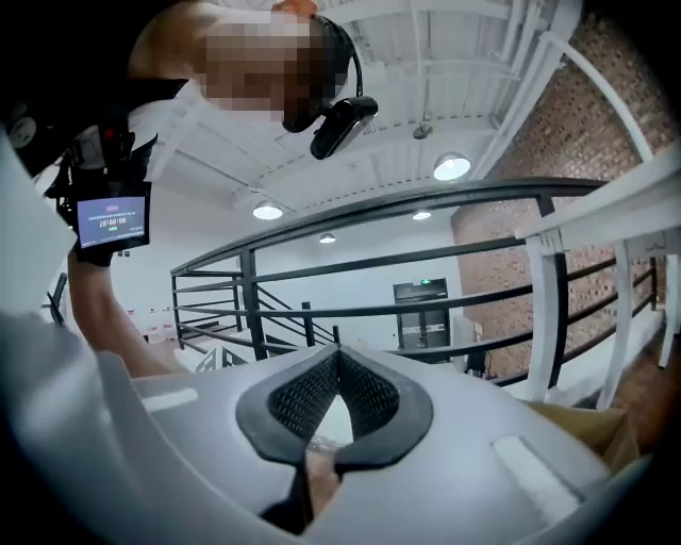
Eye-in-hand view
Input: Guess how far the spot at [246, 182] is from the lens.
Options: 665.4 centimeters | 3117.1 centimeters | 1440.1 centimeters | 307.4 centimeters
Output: 307.4 centimeters
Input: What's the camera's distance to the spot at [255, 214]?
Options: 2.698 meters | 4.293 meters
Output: 2.698 meters
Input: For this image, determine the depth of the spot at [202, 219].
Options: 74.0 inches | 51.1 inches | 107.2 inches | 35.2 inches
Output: 107.2 inches
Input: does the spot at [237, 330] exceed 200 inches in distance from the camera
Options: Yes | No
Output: No
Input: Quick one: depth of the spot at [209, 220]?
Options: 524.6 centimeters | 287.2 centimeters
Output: 287.2 centimeters
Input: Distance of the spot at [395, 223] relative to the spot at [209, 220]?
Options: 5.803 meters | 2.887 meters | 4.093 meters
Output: 5.803 meters
